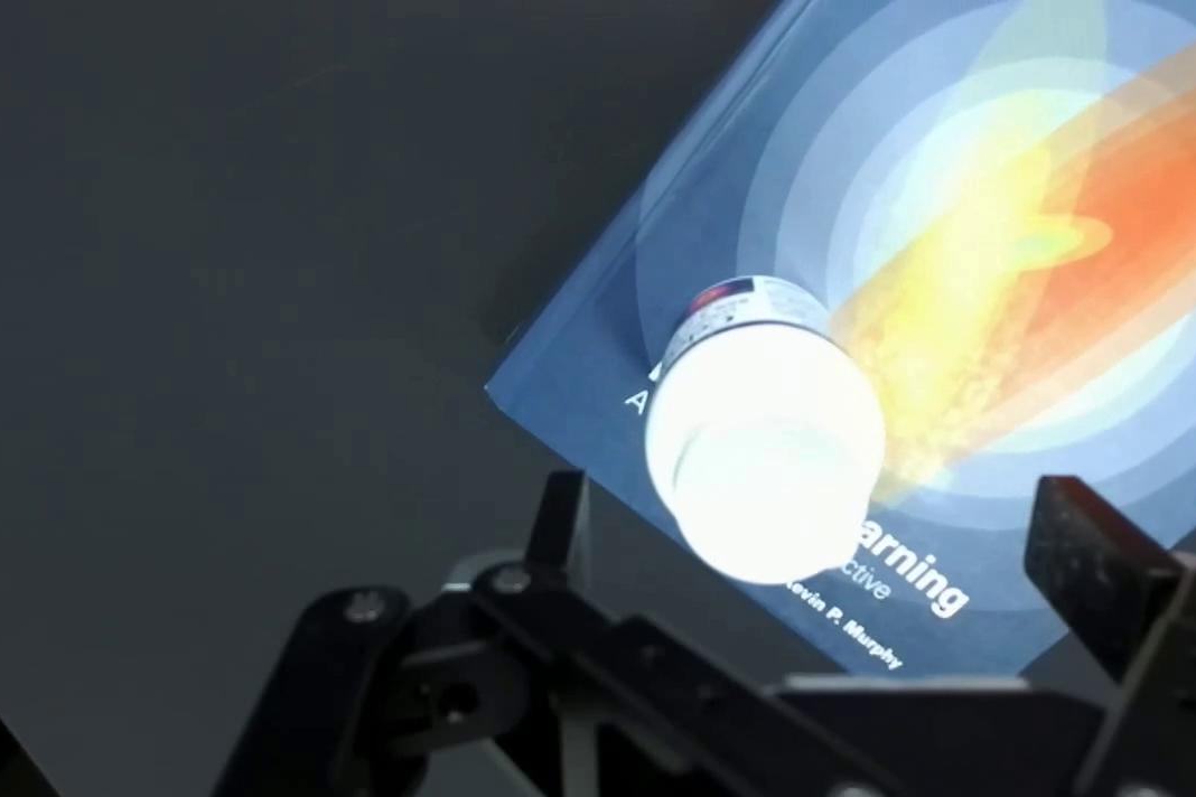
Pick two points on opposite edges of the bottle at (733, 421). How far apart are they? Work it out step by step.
Physical size: about 5.5 cm
Opposite edges: (652, 395), (881, 469)
Apparent size = sqrt((881 - 652)^2 + (469 - 395)^2) = 241 px
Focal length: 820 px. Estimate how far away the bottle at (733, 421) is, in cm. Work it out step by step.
Distance = focal length * physical size / apparent size = 820 * 5.5 / 241 = 18.7 cm
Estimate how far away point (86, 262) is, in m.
0.314
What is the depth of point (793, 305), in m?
0.217
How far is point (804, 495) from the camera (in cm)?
17.5
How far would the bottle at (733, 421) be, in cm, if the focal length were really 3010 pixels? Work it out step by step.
Distance = focal length * physical size / apparent size = 3010 * 5.5 / 241 = 68.7 cm
